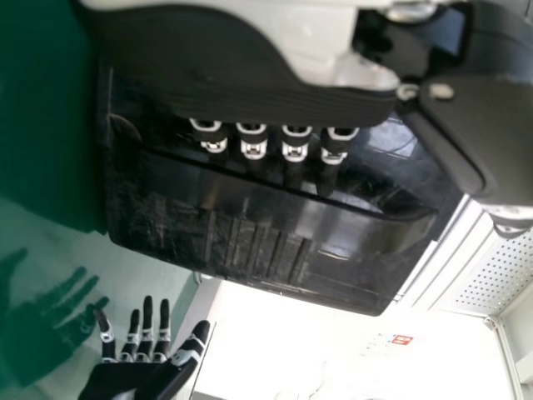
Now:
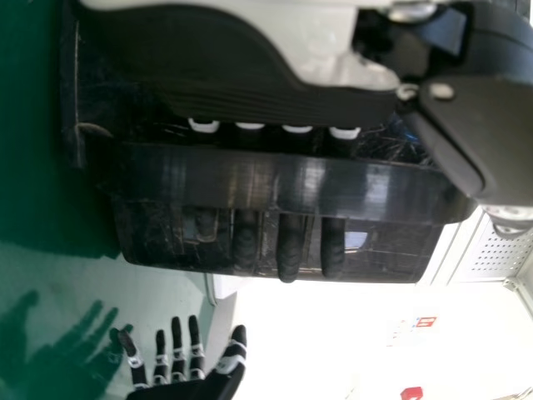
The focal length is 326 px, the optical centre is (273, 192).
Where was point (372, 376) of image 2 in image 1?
[340, 381]
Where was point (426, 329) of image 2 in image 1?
[401, 347]
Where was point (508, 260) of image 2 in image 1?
[493, 299]
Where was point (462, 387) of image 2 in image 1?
out of view
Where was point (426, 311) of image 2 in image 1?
[404, 330]
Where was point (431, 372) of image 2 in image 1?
[398, 389]
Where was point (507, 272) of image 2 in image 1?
[490, 310]
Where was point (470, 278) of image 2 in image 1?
[453, 309]
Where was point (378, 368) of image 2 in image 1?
[347, 375]
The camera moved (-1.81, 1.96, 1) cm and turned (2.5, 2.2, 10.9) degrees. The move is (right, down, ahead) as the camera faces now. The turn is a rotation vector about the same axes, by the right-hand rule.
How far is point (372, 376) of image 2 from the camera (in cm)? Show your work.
Same point in image 1: (340, 381)
Lens distortion: too large to triangulate
Depth by eye ≈ 92.8 cm
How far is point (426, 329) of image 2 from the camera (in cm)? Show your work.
Same point in image 1: (401, 347)
Lens distortion: too large to triangulate
Depth by eye ≈ 81.9 cm
